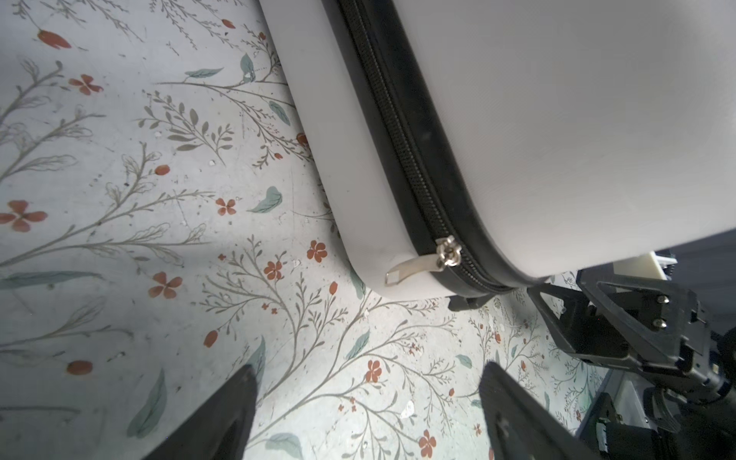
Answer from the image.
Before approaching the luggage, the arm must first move 56 mm right and 75 mm up.
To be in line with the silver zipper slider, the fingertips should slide 33 mm right.
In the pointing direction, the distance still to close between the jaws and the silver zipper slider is 43 mm.
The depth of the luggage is 93 mm.
